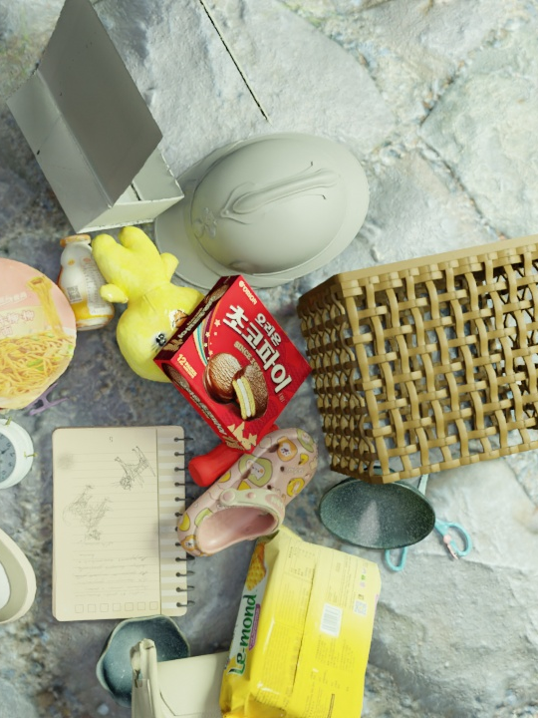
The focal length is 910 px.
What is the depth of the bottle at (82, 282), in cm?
106.7
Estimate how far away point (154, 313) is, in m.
1.01
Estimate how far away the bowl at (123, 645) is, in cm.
105.2
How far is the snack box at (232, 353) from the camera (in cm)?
103.5
